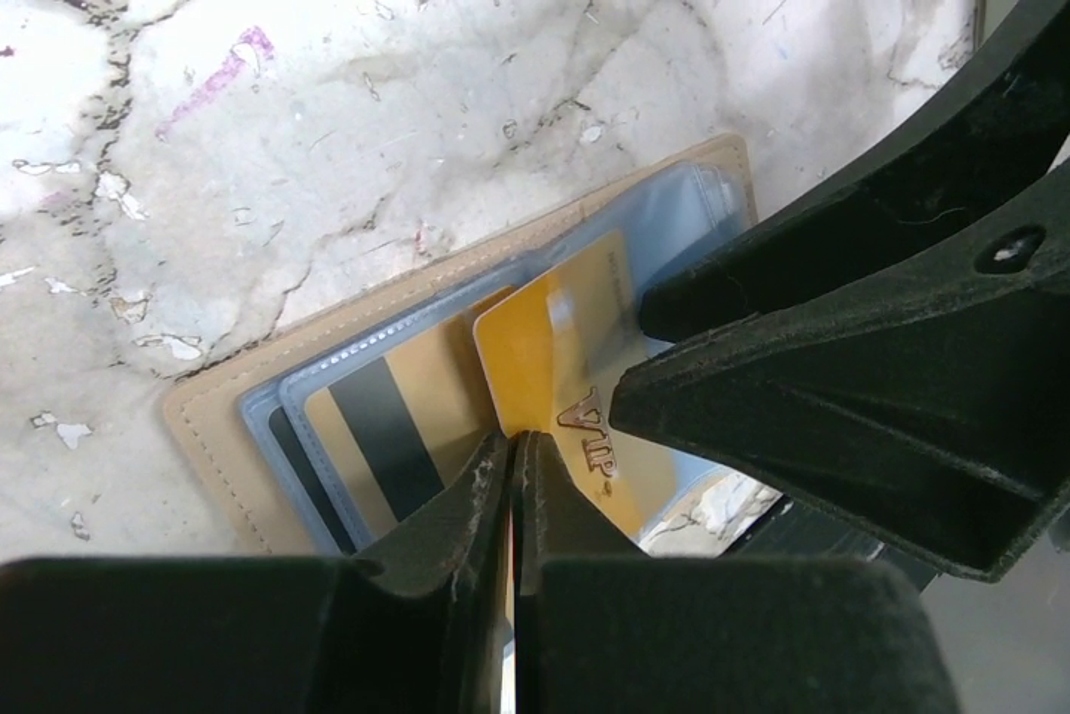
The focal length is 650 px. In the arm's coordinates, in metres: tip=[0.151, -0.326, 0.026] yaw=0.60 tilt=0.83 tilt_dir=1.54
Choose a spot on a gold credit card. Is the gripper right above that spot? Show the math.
Gold credit card: at (561, 341)
Spot straight below the gripper: (489, 428)
Gap right in the picture: about 0.015 m
Gap up in the picture: about 0.022 m
Picture right, in the arm's axes = (cos(yaw), sin(yaw)) = (cos(0.60), sin(0.60)) = (0.825, 0.565)
Picture up, in the arm's axes = (-sin(yaw), cos(yaw)) = (-0.565, 0.825)
Move = gap right * picture right + gap up * picture up = 0.015 * (0.825, 0.565) + 0.022 * (-0.565, 0.825) = (0.000, 0.027) m
Goal = tip + move = (0.151, -0.326) + (0.000, 0.027) = (0.151, -0.299) m
Distance to move = sqrt(0.000^2 + 0.027^2) = 0.027 m
Lined up (within 0.02 m)? 0.027 >= 0.02, so no
